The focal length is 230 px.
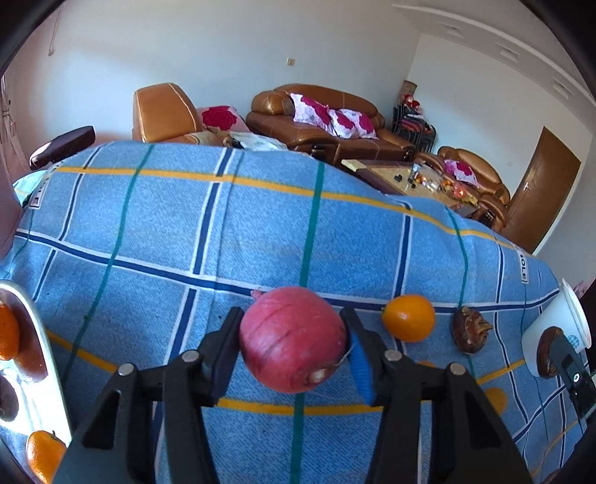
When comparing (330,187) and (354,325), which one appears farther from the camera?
(330,187)

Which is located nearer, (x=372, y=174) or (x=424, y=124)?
(x=372, y=174)

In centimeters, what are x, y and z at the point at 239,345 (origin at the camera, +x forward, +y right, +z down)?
(9.6, -2.4, 4.1)

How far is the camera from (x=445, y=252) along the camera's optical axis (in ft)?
0.558

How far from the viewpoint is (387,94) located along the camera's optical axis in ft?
9.265

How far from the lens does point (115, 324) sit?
11.4 centimetres

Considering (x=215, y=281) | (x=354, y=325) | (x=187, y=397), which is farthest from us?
(x=215, y=281)

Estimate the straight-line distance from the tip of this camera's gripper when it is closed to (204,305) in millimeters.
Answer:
59

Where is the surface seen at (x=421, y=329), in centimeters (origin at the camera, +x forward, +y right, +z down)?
(13.6, 9.1, 5.3)

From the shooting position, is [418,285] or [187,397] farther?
[418,285]

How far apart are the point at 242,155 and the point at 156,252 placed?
0.103 metres

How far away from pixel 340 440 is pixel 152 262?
0.175m

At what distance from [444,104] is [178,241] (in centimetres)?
435.6

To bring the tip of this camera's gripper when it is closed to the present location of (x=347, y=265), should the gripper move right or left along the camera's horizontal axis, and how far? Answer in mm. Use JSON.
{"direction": "right", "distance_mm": 42}

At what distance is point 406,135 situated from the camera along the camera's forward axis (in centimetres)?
289.9

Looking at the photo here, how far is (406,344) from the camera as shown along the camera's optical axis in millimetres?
148

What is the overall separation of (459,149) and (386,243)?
381.5cm

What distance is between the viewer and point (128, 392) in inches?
1.92

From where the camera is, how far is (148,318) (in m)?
0.124

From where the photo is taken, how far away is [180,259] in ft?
0.506

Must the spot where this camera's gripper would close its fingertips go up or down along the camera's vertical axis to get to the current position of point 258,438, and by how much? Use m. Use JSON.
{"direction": "down", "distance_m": 0.063}

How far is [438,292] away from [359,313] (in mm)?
79

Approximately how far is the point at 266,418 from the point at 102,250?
6.98 inches

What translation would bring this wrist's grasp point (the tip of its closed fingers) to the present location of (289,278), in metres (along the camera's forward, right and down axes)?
(0.030, -0.001, -0.018)

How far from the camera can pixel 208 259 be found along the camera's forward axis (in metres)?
0.155

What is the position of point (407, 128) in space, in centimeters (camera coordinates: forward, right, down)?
(281.3, 180.3, -196.0)

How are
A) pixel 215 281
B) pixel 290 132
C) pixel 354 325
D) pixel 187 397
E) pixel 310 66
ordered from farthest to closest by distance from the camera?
pixel 310 66 → pixel 290 132 → pixel 215 281 → pixel 354 325 → pixel 187 397
